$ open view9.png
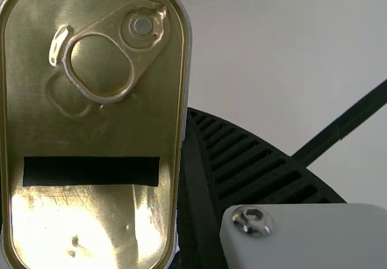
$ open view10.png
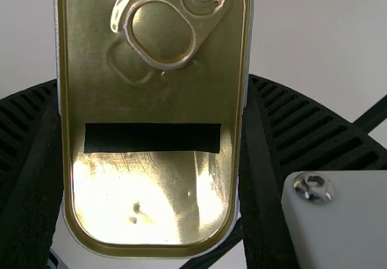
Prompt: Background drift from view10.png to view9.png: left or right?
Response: left

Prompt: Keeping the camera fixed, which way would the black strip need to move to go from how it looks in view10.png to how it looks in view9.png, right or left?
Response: left

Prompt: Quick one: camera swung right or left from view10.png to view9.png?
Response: right

